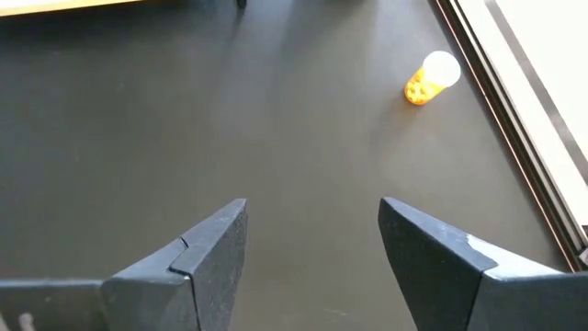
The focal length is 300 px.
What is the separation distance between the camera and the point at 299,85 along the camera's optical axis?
414 mm

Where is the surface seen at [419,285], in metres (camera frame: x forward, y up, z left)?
(0.081, -0.033, -0.035)

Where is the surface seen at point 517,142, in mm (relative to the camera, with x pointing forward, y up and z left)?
(414, 30, -316)

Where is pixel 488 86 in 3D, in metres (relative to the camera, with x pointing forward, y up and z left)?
(0.432, 0.113, -0.287)

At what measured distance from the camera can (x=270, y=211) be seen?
1.203 feet

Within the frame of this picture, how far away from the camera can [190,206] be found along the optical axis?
35.9cm

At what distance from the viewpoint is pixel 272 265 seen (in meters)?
0.35

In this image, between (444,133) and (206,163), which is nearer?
(206,163)

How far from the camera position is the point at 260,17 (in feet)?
1.43

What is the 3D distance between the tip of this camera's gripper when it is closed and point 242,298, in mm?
274

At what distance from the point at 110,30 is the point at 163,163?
0.21 meters

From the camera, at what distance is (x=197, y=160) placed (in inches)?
14.72

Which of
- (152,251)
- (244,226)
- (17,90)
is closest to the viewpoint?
(244,226)

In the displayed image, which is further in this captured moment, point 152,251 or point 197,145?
point 197,145

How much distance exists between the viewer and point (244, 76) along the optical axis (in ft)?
1.34

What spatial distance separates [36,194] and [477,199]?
21.67 inches

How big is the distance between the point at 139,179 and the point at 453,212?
40.1cm

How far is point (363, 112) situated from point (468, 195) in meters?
0.18

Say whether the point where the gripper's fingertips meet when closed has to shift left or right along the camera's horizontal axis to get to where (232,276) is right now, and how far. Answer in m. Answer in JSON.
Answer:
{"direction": "left", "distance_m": 0.028}

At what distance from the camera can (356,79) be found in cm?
42.5

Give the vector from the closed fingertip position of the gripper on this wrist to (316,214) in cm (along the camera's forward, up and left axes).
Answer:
(26.2, -4.4, -2.0)

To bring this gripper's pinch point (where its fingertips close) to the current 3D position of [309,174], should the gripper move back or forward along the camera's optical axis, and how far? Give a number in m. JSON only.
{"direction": "forward", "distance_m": 0.274}

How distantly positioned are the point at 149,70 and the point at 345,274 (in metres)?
0.36

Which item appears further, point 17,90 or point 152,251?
point 17,90

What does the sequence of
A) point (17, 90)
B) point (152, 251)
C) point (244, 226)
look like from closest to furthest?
point (244, 226)
point (152, 251)
point (17, 90)

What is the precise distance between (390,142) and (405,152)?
0.02 m

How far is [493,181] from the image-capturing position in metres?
0.41
